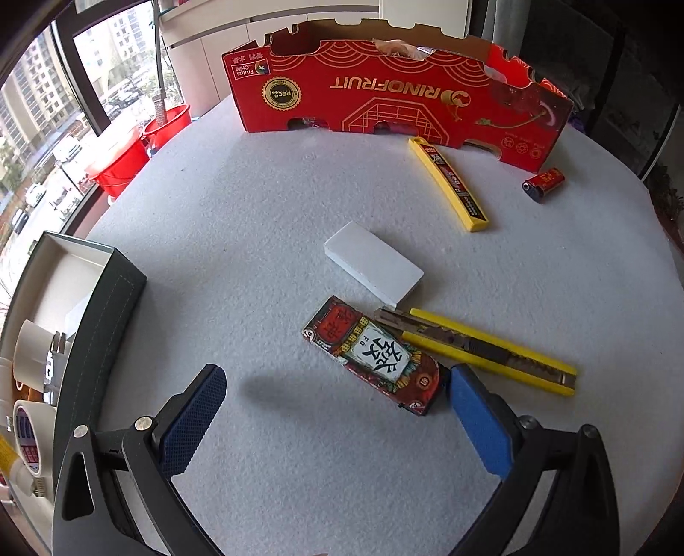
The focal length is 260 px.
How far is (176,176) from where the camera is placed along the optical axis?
192mm

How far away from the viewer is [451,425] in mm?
101

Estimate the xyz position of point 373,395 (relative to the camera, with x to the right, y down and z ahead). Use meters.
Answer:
(0.017, 0.046, 0.110)

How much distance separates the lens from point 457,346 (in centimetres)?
11.1

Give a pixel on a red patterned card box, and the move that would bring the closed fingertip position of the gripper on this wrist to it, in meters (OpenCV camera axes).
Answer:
(376, 355), offset (0.017, -0.008, -0.024)

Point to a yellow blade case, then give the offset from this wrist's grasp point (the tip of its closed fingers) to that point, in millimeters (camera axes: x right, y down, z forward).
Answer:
[449, 184], offset (77, -107, 24)

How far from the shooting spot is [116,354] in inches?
4.75

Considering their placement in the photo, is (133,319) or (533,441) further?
(133,319)

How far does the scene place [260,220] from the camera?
0.158m

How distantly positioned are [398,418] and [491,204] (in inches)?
6.11

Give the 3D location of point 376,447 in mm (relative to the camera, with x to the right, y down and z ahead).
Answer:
(18, 68, 100)

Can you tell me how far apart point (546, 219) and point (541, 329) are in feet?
0.319

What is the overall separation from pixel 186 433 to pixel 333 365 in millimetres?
71

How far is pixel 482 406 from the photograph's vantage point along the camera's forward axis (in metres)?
0.074

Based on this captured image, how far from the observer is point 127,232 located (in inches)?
6.56

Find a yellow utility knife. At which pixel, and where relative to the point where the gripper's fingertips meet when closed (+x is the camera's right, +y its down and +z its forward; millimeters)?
[483,347], offset (70, -9, -22)

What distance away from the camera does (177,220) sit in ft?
0.544

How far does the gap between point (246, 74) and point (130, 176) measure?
1158 mm

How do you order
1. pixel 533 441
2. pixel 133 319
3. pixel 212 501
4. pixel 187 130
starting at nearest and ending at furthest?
pixel 533 441 < pixel 212 501 < pixel 133 319 < pixel 187 130

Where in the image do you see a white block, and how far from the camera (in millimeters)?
(374,262), 128 millimeters

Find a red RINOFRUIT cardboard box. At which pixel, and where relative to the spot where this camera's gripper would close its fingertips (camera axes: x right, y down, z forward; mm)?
(398, 90), offset (48, -187, 22)

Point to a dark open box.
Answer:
(98, 308)

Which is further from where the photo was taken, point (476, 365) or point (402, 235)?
point (402, 235)
